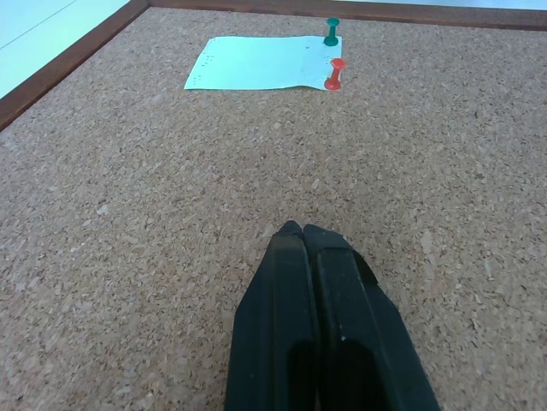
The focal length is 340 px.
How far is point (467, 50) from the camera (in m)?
0.164
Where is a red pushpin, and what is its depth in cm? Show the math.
Location: (333, 83)
Opposite edges: (331, 90), (339, 58)
Size in the image = sqrt((339 - 331)**2 + (90 - 58)**2) = 33 px
True size ~ 1.5 cm
Distance from the camera = focal length * true size / size in the image = 340 * 1.5 / 33 = 15.5 cm
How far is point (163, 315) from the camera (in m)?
0.095
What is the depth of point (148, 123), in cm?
14.9
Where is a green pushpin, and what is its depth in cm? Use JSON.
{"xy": [333, 21], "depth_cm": 18.1}
